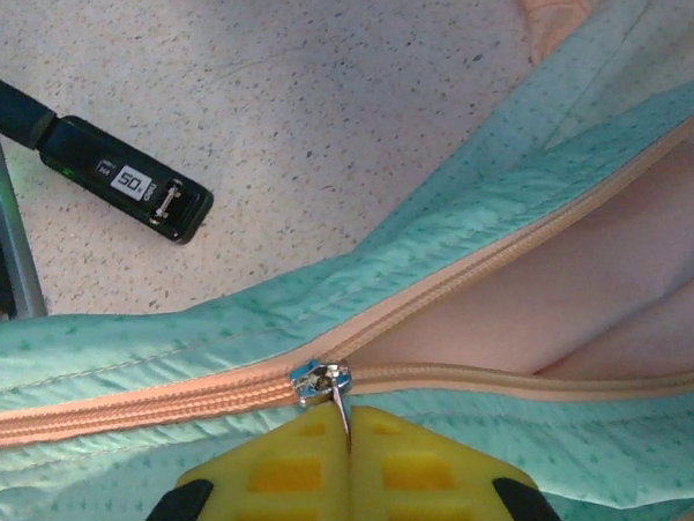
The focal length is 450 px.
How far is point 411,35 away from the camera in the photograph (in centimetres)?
26.1

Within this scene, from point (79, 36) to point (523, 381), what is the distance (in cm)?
40.3

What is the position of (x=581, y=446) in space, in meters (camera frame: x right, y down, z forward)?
(0.082, 0.065, 0.156)

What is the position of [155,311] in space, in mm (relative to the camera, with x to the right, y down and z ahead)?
(-110, 29, 259)

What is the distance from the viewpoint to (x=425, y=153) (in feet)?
0.776

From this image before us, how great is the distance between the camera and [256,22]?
0.301 m

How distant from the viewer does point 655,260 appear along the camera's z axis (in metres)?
0.176

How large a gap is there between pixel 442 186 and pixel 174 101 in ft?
0.648

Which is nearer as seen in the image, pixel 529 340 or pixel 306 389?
pixel 306 389

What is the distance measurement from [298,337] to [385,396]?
58mm

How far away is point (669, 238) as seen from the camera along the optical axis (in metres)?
0.177

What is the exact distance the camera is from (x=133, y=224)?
0.281 meters

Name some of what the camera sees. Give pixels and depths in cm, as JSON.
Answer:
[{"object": "zipper slider", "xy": [320, 381], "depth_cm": 10.3}]

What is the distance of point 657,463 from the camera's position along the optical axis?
151 millimetres

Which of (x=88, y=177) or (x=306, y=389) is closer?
(x=306, y=389)

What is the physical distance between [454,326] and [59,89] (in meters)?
0.348

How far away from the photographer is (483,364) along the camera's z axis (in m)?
0.177

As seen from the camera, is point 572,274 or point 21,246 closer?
point 572,274
